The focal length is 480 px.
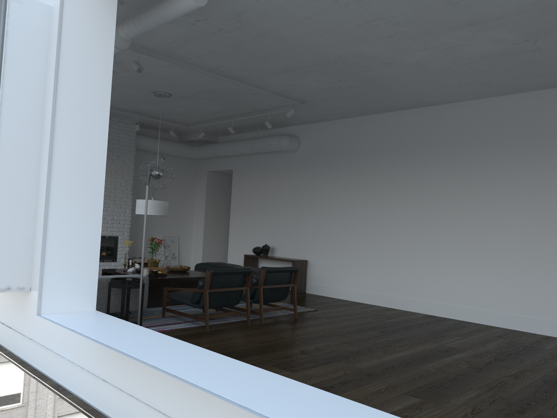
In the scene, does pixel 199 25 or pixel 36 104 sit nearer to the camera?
pixel 36 104

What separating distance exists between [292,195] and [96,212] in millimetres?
6532

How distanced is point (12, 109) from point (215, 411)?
9.73 feet

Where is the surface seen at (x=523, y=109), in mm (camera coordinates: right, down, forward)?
(3344, -1358, 6597)

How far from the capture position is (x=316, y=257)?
29.4ft

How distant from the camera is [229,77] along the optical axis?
6.64 metres

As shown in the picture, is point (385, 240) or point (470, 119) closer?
point (470, 119)

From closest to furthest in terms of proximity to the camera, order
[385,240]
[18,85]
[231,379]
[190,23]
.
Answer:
[231,379] → [18,85] → [190,23] → [385,240]

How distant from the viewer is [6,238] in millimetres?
3798

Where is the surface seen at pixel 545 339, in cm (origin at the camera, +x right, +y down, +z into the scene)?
(330, 161, 596)

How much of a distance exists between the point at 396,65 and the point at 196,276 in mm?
4046

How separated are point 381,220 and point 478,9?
4241 millimetres

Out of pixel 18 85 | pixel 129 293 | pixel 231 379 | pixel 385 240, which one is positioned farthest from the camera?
pixel 385 240

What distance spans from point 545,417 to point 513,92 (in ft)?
15.4

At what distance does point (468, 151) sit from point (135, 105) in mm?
5623

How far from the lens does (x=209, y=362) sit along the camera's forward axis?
82.4 inches

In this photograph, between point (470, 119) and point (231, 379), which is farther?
point (470, 119)

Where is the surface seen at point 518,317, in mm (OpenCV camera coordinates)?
(3209, 1443, 6446)

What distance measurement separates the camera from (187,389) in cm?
239

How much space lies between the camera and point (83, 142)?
3.05m

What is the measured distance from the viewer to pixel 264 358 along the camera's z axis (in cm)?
436

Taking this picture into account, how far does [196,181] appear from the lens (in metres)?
11.7

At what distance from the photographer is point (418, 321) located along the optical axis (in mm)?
6676
